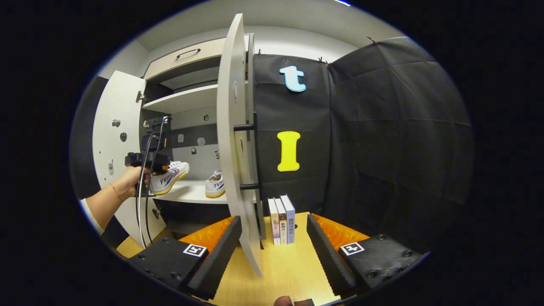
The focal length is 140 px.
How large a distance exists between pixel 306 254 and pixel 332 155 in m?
0.865

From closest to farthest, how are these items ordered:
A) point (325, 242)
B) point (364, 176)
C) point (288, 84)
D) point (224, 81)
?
point (325, 242) → point (224, 81) → point (364, 176) → point (288, 84)

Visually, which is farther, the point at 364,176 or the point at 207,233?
the point at 364,176

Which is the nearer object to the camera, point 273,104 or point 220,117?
point 220,117

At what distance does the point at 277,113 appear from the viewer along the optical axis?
94.4 centimetres

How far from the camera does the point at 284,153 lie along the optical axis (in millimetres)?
1001

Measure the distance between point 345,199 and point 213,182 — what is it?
3.073ft

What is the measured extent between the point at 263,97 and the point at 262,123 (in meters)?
0.220

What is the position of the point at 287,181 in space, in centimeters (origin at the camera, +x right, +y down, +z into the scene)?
(11.1, 21.9, 103.9)

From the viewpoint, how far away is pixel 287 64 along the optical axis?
0.900 m

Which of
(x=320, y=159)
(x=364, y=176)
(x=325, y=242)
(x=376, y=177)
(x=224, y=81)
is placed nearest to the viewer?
(x=325, y=242)

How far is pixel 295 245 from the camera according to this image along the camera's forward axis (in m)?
0.524

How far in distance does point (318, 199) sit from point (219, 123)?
3.936ft

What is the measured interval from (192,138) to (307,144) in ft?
2.622

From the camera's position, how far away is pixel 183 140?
2.130 ft

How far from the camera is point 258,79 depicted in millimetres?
877

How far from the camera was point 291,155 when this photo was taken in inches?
39.90

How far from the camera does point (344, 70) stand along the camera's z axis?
756mm

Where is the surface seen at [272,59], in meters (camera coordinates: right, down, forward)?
(-0.004, -0.926, 0.874)

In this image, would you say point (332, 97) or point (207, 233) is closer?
point (207, 233)

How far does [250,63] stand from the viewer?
0.366 m

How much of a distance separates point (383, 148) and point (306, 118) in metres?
0.616

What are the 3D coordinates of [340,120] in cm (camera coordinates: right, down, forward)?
(52.2, -31.6, 93.3)
